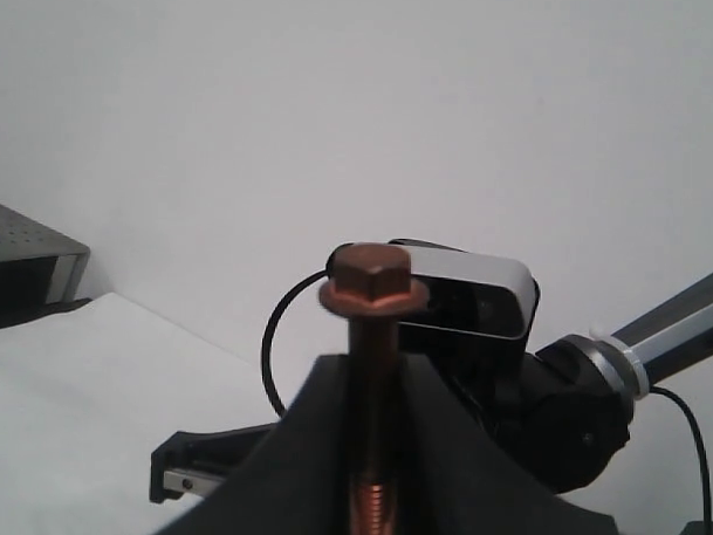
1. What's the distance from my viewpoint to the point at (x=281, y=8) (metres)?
0.740 m
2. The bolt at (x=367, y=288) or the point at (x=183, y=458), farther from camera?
the point at (x=183, y=458)
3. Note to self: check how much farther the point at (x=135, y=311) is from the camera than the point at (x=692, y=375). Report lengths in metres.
0.140 m
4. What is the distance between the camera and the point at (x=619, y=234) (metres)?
0.702 m
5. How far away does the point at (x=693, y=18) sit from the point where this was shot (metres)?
0.662 m
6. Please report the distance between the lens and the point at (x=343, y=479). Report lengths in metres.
0.098 m
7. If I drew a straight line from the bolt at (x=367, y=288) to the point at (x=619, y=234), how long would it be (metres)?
0.682 m
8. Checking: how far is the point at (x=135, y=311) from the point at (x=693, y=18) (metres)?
0.803 m
